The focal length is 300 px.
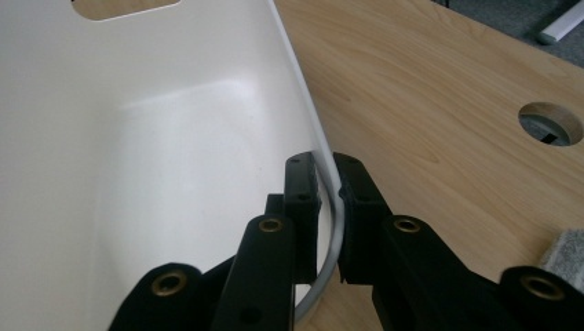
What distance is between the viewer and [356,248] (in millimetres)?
78

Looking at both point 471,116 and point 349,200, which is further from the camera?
point 471,116

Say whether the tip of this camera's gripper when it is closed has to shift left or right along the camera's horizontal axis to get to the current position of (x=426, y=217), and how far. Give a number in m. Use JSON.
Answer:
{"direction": "right", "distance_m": 0.093}

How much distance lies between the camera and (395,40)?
0.33m

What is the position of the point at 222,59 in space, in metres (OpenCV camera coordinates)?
(-0.062, -0.096, 0.270)

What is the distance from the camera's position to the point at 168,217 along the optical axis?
0.765ft

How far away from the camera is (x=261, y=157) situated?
0.789ft

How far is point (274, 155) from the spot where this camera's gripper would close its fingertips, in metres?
0.13

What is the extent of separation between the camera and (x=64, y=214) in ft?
0.70

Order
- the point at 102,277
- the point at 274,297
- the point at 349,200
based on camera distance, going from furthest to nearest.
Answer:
the point at 102,277 → the point at 349,200 → the point at 274,297

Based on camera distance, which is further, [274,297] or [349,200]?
[349,200]

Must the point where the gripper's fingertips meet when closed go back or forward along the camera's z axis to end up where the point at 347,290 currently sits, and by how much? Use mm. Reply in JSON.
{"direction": "forward", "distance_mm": 91}

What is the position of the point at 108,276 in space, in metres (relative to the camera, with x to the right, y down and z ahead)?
(-0.131, 0.079, 0.212)

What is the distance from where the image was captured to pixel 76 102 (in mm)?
250

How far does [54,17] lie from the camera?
8.48 inches

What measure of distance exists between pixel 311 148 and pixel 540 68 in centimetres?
31.1

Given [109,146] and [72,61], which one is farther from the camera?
[109,146]

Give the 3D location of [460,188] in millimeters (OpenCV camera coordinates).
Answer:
(134, 17, 235)

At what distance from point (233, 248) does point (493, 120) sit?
0.821 feet

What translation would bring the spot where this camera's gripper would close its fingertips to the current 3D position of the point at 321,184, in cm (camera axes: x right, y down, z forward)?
(0.2, -0.2, -0.7)

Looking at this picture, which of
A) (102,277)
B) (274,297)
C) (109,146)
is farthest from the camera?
(109,146)

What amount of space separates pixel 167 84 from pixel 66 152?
101 millimetres

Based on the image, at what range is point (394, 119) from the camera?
0.28m

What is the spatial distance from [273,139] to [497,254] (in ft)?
0.60

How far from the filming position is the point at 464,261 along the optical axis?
20.7 cm

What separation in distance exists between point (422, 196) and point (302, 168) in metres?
0.17

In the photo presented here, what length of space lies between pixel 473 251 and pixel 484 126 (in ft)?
0.39
